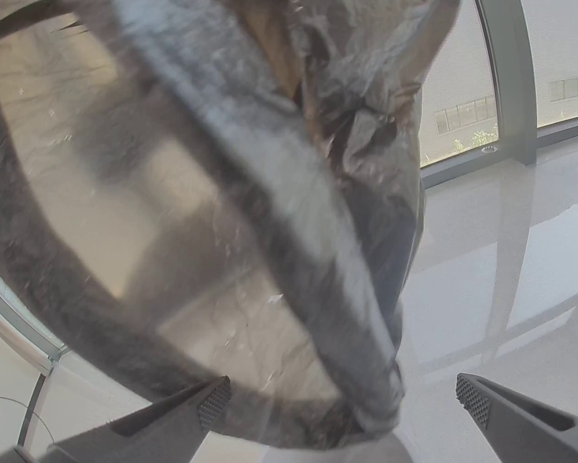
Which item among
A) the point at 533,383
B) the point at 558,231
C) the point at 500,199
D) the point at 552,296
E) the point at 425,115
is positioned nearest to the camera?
the point at 533,383

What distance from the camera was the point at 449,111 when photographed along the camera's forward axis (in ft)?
2.54

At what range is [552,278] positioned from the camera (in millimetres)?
342

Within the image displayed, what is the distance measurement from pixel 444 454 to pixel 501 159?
1.08m

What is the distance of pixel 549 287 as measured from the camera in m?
0.34

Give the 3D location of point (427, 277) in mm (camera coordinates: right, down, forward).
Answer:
(380, 124, 573)

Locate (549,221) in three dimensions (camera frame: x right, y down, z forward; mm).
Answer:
(762, -58, 445)

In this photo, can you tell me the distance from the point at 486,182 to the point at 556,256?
0.43 metres

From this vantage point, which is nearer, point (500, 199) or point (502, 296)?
point (502, 296)

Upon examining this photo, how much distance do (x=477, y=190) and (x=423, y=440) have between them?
33.12 inches

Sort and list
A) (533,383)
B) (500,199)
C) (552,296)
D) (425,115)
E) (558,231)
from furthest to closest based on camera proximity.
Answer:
(425,115), (500,199), (558,231), (552,296), (533,383)

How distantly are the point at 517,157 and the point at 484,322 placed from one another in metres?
0.81

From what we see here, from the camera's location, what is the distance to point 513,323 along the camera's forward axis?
344 mm

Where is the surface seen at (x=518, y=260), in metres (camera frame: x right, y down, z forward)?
(0.596, 0.060, 0.437)

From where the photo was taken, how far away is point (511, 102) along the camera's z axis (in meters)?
0.61

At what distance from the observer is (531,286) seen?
0.37 m

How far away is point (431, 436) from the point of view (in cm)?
29.0

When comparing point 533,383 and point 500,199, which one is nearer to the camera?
point 533,383

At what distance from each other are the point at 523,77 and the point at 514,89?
7.3 centimetres

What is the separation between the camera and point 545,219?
0.46 m

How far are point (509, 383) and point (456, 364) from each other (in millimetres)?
119

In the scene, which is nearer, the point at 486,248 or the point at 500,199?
the point at 486,248

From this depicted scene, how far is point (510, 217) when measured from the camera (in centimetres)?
54.7
